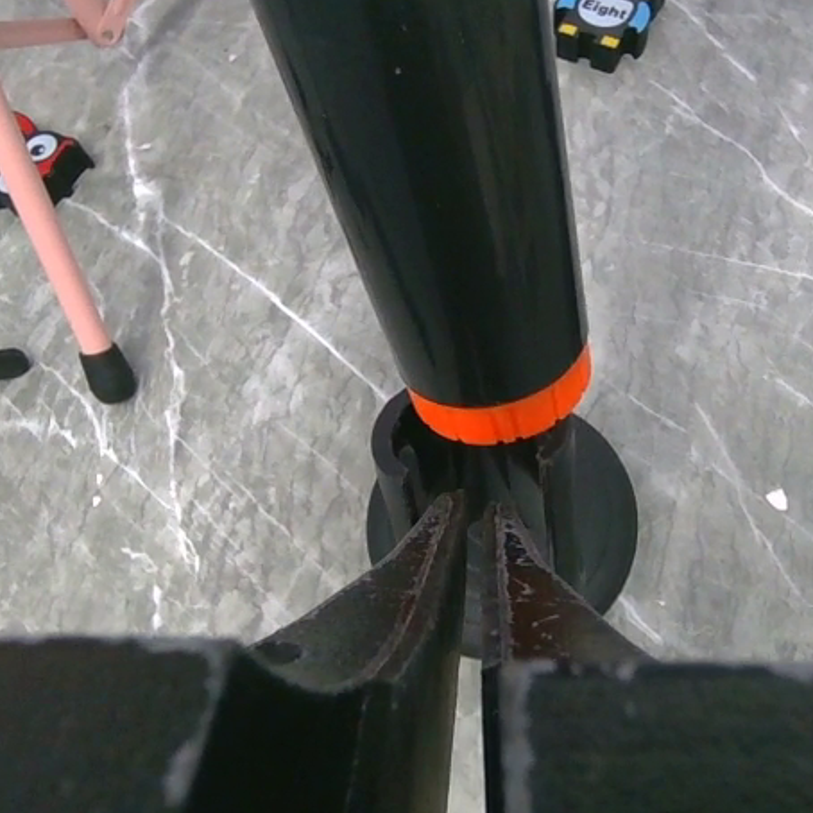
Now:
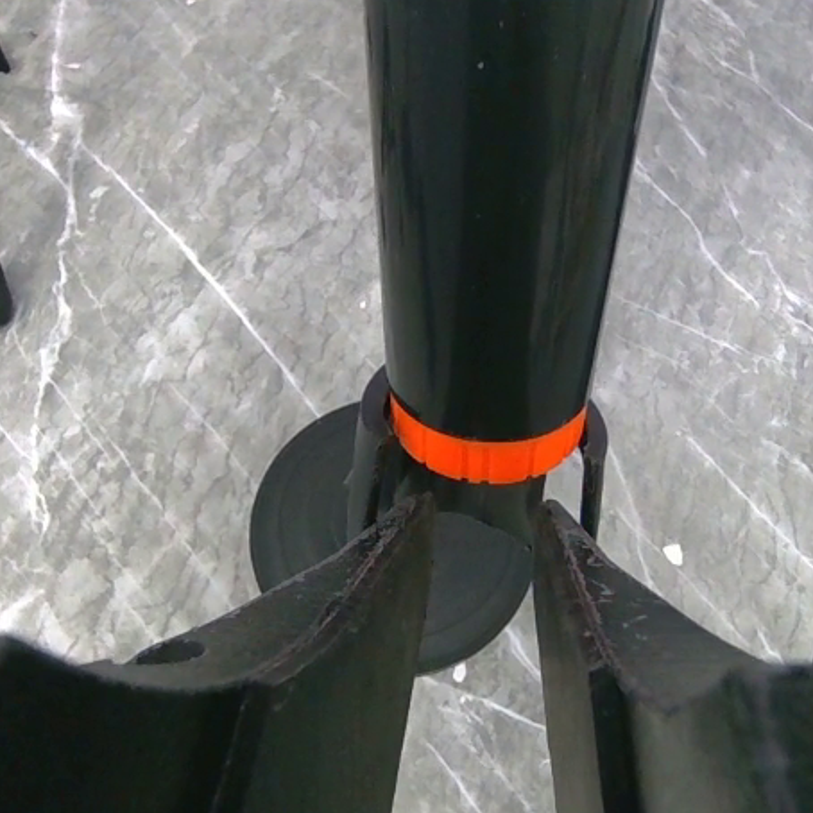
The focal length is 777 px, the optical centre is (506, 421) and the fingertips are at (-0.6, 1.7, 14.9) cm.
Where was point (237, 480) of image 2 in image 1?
[350, 499]
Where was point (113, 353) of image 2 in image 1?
[225, 403]
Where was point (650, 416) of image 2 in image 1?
[734, 365]
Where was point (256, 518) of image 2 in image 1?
[371, 530]
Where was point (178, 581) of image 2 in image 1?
[314, 597]
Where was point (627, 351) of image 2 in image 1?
[701, 304]
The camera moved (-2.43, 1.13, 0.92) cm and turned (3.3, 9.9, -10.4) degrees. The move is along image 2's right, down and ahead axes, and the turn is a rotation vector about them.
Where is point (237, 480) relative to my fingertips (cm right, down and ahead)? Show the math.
Match in image 1: (350, 499)
Lens distortion: small
With the camera's turn undone = (350, 499) rotated by (-3.3, -9.9, 10.4) degrees = (186, 506)
Shift in x = 186 - 237 = -51 px
Pixels from centre = 186 - 506 = -320 px
Depth = (focal length * move right - pixels from centre * move ahead) / shift = (777 * (-2.43) - (-320) * 0.92) / (-51) = (-1888.11 - (-294.4)) / (-51) = -1593.71 / (-51) = 31.2 cm
Right of the camera = (x - centre x) * depth / focal length = (237 - 506) * 31.2 / 777 = -10.8 cm
Down from the camera = (y - centre y) * depth / focal length = (480 - 421) * 31.2 / 777 = 2.4 cm
From the fingertips = (right, down, depth) - fingertips = (-10.8, 2.4, 31.2) - (-0.6, 1.7, 14.9) = (-10.2, 0.7, 16.3) cm
Between the fingers? no
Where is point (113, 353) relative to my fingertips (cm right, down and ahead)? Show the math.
Match in image 1: (225, 403)
Lens distortion: small
With the camera's turn undone = (225, 403) rotated by (-3.3, -9.9, 10.4) degrees = (67, 381)
Shift in x = 67 - 113 = -46 px
Pixels from centre = 67 - 506 = -439 px
Depth = (focal length * move right - pixels from centre * move ahead) / shift = (777 * (-2.43) - (-439) * 0.92) / (-46) = (-1888.11 - (-403.88)) / (-46) = -1484.23 / (-46) = 32.3 cm
Right of the camera = (x - centre x) * depth / focal length = (113 - 506) * 32.3 / 777 = -16.3 cm
Down from the camera = (y - centre y) * depth / focal length = (353 - 421) * 32.3 / 777 = -2.8 cm
From the fingertips = (right, down, depth) - fingertips = (-16.3, -2.8, 32.3) - (-0.6, 1.7, 14.9) = (-15.7, -4.5, 17.4) cm
Between the fingers? no
